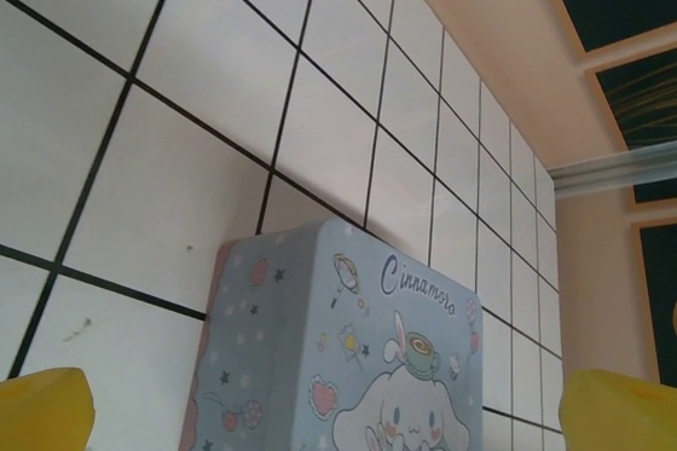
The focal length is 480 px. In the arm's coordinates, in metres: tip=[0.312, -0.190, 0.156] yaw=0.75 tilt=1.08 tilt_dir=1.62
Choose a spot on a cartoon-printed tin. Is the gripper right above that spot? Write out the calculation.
Cartoon-printed tin: at (346, 383)
Where the gripper would land: (31, 369)
Offset right in the image ≈ 0.100 m
Offset up in the image ≈ -0.006 m
Image right, in the arm's axes = (cos(yaw), sin(yaw)) = (cos(0.75), sin(0.75)) = (0.732, 0.682)
Image up, in the arm's axes = (-sin(yaw), cos(yaw)) = (-0.682, 0.732)
Move = offset right × image right + offset up × image up = 0.100 × (0.732, 0.682) + (-0.006) × (-0.682, 0.732) = (0.077, 0.064) m
Goal = tip + move = (0.312, -0.190) + (0.077, 0.064) = (0.389, -0.126) m
Distance to move = √(0.077² + 0.064²) = 0.100 m
Lined up (within 0.02 m)? 0.100 ≥ 0.02, so no
